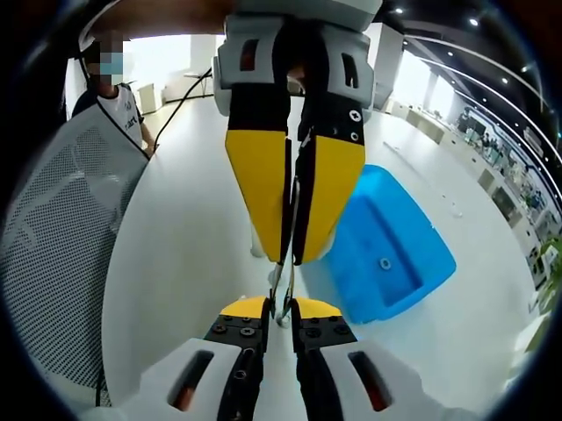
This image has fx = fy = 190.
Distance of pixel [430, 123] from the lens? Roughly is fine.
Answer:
Roughly 201 centimeters
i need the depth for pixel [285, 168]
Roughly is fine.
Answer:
Roughly 6 centimeters
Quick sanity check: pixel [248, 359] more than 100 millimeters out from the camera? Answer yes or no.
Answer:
No
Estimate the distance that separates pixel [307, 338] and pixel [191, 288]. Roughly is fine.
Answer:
Roughly 12 centimeters
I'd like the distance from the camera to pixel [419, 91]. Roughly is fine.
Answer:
Roughly 276 centimeters
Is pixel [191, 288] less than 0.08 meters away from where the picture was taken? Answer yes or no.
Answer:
No
